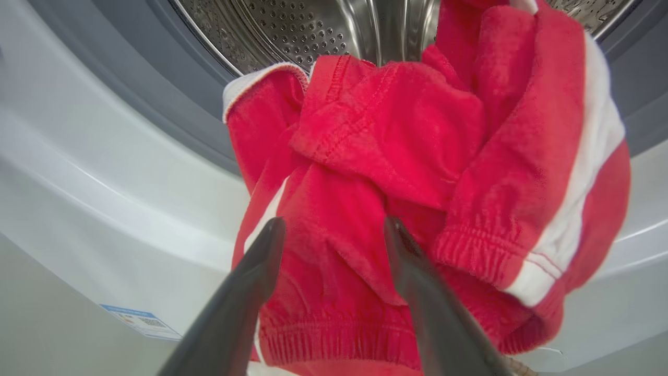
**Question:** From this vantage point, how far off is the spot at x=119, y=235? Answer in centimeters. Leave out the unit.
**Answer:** 15.7

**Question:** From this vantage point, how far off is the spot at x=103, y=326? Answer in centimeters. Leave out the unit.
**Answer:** 34.7

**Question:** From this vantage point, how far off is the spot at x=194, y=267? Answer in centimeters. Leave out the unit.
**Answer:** 17.2

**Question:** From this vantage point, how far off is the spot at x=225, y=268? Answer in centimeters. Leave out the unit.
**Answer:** 17.6

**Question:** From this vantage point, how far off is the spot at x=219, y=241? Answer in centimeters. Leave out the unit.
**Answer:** 17.1

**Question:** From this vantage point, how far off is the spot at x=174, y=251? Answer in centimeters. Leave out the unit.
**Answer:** 16.6

